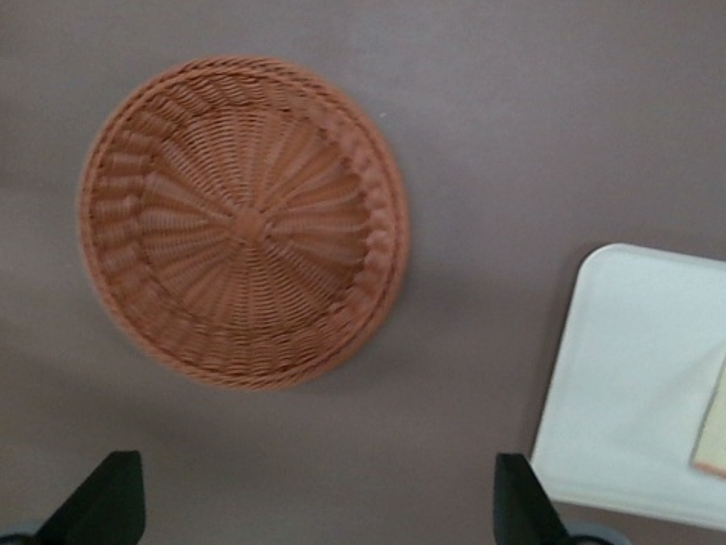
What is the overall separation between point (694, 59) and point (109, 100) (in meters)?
0.533

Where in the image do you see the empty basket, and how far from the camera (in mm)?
(246,223), 558 mm

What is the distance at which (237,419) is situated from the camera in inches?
24.21

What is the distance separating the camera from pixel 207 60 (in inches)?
19.31

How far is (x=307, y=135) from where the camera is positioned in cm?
53.7

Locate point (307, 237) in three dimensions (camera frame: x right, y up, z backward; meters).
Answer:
(-0.052, 0.033, -0.557)

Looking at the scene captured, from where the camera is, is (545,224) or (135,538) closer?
(135,538)

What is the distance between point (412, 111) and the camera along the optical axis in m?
0.542

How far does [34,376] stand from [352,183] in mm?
390

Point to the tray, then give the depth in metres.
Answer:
[639,384], 0.580 metres

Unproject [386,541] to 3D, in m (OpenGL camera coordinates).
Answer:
(0.024, -0.286, -0.633)

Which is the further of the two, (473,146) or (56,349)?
(56,349)

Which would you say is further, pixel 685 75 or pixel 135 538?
pixel 685 75

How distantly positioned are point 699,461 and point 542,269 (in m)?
0.256

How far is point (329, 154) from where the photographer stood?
1.769ft

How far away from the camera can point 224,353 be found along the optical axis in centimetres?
56.7

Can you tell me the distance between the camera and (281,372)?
1.789 ft

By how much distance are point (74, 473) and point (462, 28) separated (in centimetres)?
59.9

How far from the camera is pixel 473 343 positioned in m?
0.584
